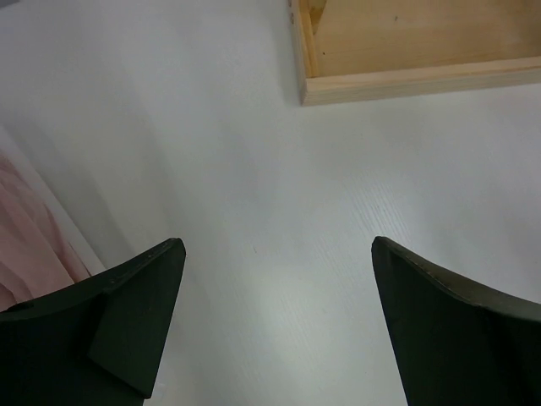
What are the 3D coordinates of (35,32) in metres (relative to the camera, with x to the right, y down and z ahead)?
(-0.315, -0.225, 0.430)

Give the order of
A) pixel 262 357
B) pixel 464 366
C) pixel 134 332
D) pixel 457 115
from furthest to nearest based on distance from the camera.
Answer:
pixel 457 115 → pixel 262 357 → pixel 134 332 → pixel 464 366

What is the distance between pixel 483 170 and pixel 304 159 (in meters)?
0.247

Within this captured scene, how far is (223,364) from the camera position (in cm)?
40.8

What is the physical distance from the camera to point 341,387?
414 millimetres

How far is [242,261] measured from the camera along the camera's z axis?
42.0 cm

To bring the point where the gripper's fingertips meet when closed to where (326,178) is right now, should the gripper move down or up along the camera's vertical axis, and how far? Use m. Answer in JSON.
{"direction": "up", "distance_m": 0.053}

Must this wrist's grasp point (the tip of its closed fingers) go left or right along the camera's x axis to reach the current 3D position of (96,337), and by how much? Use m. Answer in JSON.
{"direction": "left", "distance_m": 0.045}

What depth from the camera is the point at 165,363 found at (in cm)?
40.4

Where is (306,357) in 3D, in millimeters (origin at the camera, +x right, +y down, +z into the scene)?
(40, 194, 414)

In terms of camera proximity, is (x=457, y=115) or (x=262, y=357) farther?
(x=457, y=115)

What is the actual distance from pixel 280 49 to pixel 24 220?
359 mm

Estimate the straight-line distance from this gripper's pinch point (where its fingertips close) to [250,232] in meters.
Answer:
0.276

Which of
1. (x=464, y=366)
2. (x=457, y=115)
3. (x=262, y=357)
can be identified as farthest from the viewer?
(x=457, y=115)

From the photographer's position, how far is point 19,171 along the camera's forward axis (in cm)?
31.0

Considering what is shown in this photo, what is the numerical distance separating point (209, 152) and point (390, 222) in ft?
0.837

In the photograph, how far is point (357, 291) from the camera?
0.425m

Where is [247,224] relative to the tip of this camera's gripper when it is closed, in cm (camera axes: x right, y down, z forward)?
(-3.6, 0.8, 27.4)

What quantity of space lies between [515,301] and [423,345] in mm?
30

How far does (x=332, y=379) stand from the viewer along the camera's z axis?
0.414 m

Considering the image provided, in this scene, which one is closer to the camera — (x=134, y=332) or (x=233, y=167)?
(x=134, y=332)

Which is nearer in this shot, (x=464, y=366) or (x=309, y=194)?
(x=464, y=366)

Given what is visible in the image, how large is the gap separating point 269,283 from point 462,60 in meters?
0.404

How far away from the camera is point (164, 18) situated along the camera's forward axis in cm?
44.1

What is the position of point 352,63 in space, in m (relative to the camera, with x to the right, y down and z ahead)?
(0.104, -0.190, 0.445)

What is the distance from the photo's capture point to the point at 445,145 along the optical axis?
44.8cm

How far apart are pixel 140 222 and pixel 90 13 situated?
29.0 centimetres
